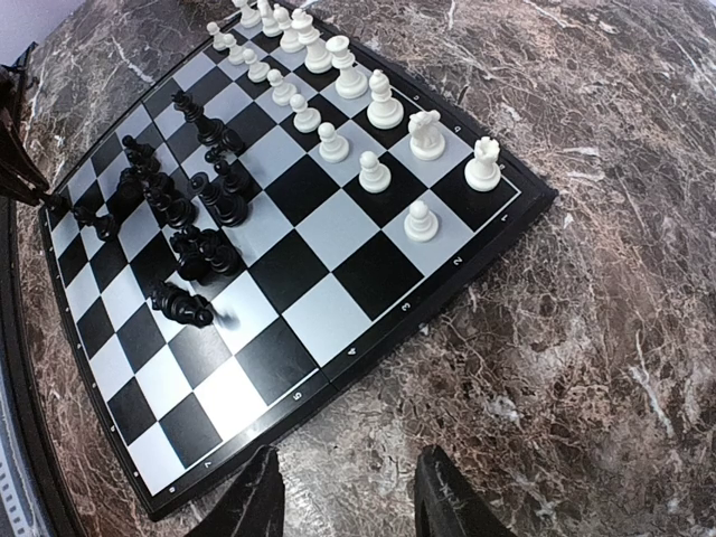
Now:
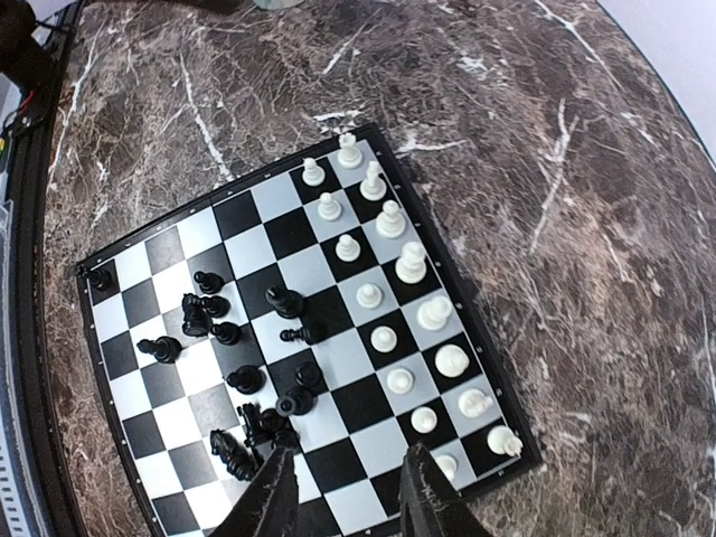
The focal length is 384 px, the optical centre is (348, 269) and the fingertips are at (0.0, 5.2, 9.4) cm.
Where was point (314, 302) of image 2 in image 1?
[236, 122]
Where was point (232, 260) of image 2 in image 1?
[161, 129]
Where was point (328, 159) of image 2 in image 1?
[234, 29]
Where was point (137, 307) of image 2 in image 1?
[85, 207]
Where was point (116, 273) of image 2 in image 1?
[70, 195]
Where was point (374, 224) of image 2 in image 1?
[279, 48]
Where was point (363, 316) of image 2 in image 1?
[283, 113]
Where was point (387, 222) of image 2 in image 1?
[288, 36]
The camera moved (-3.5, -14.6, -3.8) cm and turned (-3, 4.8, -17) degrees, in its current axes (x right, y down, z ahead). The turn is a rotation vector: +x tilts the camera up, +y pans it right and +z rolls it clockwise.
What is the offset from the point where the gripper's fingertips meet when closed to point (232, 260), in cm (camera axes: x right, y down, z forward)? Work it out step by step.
Match in image 1: (161, 129)
Lens distortion: too large to triangulate
Estimated depth ≈ 26.5 cm
Right of the camera ≈ -8.3 cm
Down from the camera ≈ -0.7 cm
Offset = (right, down, depth) - fingertips = (-8.3, -0.7, 26.5) - (0.0, 5.2, 9.4) = (-8.3, -5.9, 17.1) cm
Would the fingertips close on that exact spot? no
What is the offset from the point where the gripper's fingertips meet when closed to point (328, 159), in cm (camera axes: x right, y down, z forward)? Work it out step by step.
Match in image 1: (234, 29)
Lens distortion: too large to triangulate
Estimated depth ≈ 28.2 cm
Right of the camera ≈ -1.5 cm
Down from the camera ≈ -8.3 cm
Offset = (right, down, depth) - fingertips = (-1.5, -8.3, 28.2) - (0.0, 5.2, 9.4) = (-1.5, -13.5, 18.8) cm
Would the fingertips close on that exact spot? no
